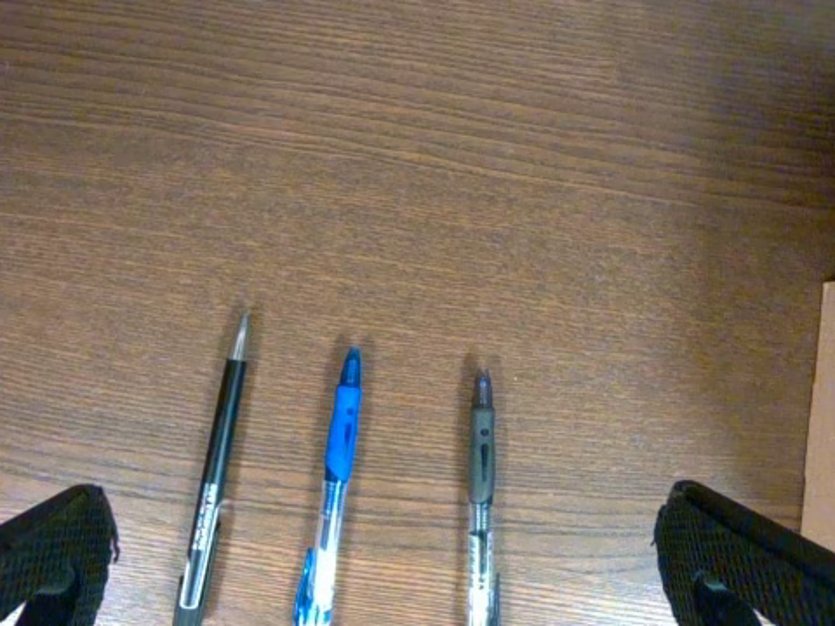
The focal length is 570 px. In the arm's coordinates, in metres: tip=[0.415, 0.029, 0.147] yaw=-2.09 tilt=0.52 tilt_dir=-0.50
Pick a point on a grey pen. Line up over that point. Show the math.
Grey pen: at (480, 564)
Going straight down, the gripper lands at: (397, 411)
Offset right in the image ≈ 0.036 m
Offset up in the image ≈ -0.066 m
Image right, in the arm's axes = (cos(yaw), sin(yaw)) = (cos(-2.09), sin(-2.09)) = (-0.496, -0.868)
Image up, in the arm's axes = (-sin(yaw), cos(yaw)) = (0.868, -0.496)
Move = offset right × image right + offset up × image up = 0.036 × (-0.496, -0.868) + (-0.066) × (0.868, -0.496) = (-0.075, 0.001) m
New position = tip + move = (0.415, 0.029) + (-0.075, 0.001) = (0.340, 0.030) m
Distance to move = √((-0.075)² + 0.001²) = 0.075 m
Lined up before the move (within 0.02 m)? 0.075 ≥ 0.02, so no
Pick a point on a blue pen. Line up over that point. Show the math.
Blue pen: at (317, 576)
Going straight down, the gripper lands at: (397, 411)
Offset right in the image ≈ -0.034 m
Offset up in the image ≈ -0.070 m
Image right, in the arm's axes = (cos(yaw), sin(yaw)) = (cos(-2.09), sin(-2.09)) = (-0.496, -0.868)
Image up, in the arm's axes = (-sin(yaw), cos(yaw)) = (0.868, -0.496)
Move = offset right × image right + offset up × image up = -0.034 × (-0.496, -0.868) + (-0.070) × (0.868, -0.496) = (-0.044, 0.064) m
New position = tip + move = (0.415, 0.029) + (-0.044, 0.064) = (0.371, 0.093) m
Distance to move = √((-0.044)² + 0.064²) = 0.078 m
Lined up before the move (within 0.02 m)? 0.078 ≥ 0.02, so no
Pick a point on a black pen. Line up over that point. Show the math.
Black pen: at (206, 527)
Going straight down, the gripper lands at: (397, 411)
Offset right in the image ≈ -0.081 m
Offset up in the image ≈ -0.049 m
Image right, in the arm's axes = (cos(yaw), sin(yaw)) = (cos(-2.09), sin(-2.09)) = (-0.496, -0.868)
Image up, in the arm's axes = (-sin(yaw), cos(yaw)) = (0.868, -0.496)
Move = offset right × image right + offset up × image up = -0.081 × (-0.496, -0.868) + (-0.049) × (0.868, -0.496) = (-0.002, 0.095) m
New position = tip + move = (0.415, 0.029) + (-0.002, 0.095) = (0.413, 0.124) m
Distance to move = √((-0.002)² + 0.095²) = 0.095 m
Lined up before the move (within 0.02 m)? 0.095 ≥ 0.02, so no
